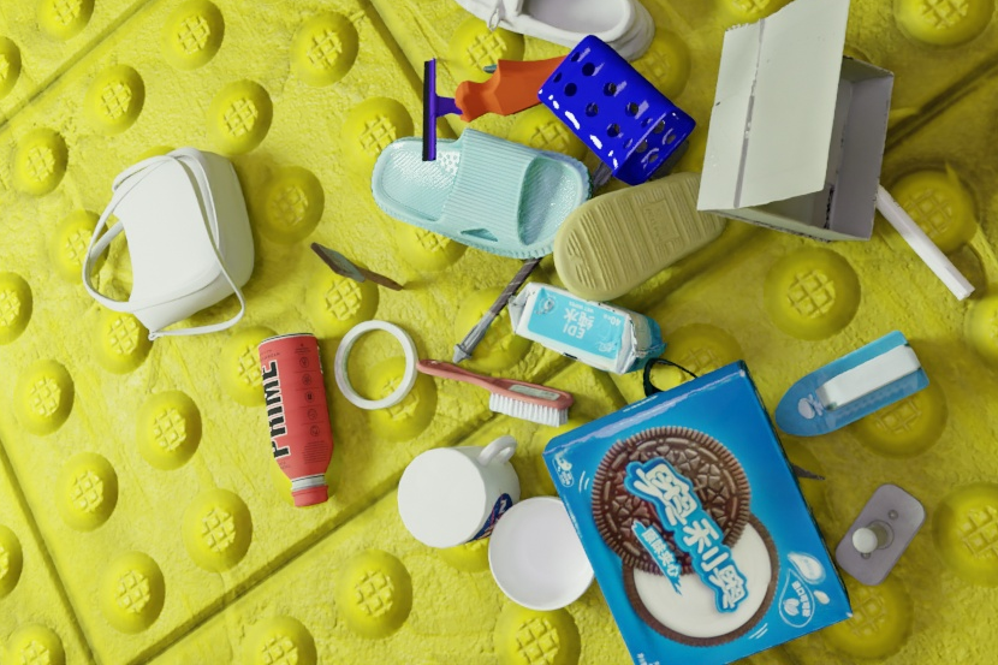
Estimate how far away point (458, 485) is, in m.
1.024
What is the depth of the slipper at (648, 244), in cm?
104.7
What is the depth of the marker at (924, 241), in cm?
100.3
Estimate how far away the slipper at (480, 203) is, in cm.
110.6
